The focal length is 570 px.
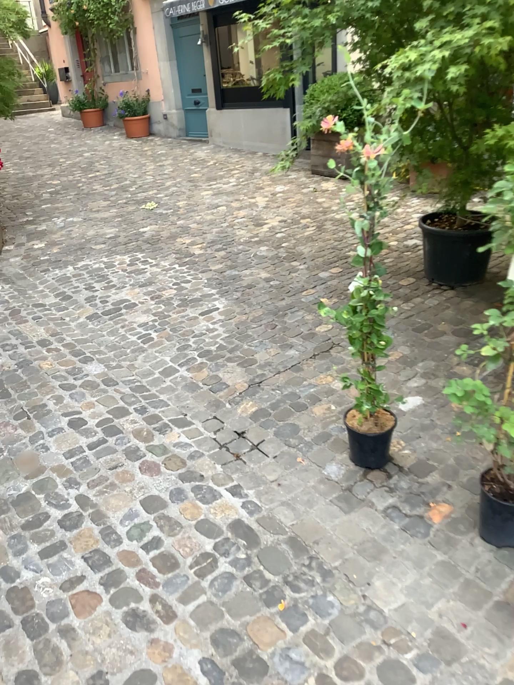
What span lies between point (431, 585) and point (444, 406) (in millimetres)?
964

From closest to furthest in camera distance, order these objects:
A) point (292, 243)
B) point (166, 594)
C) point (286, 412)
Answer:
1. point (166, 594)
2. point (286, 412)
3. point (292, 243)

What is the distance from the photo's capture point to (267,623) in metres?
1.67

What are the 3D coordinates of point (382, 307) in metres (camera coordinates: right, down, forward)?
(0.46, -0.10, 2.07)

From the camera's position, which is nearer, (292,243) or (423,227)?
(423,227)

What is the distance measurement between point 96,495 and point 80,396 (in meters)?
0.80

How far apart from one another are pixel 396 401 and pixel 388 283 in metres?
1.53

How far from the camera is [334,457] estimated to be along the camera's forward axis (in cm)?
239

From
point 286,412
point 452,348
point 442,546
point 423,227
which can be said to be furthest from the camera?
point 423,227

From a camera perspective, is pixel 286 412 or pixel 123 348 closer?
pixel 286 412

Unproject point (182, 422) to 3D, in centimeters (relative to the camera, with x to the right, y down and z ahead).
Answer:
(-34, 41, 265)

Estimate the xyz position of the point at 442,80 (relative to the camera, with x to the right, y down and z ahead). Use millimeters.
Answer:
(785, -1076, 2395)

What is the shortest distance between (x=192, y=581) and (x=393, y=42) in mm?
3075

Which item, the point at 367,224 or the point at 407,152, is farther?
the point at 407,152

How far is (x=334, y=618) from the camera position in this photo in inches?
66.3

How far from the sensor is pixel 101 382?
3000 mm

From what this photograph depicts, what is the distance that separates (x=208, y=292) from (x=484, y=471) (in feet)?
8.37

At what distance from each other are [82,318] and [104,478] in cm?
173

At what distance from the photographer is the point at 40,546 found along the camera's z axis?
1981mm

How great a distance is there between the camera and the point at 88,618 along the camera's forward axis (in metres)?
1.72

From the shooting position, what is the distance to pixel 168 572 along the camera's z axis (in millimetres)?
1853

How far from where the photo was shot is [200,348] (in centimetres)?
332

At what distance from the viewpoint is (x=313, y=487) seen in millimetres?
2232
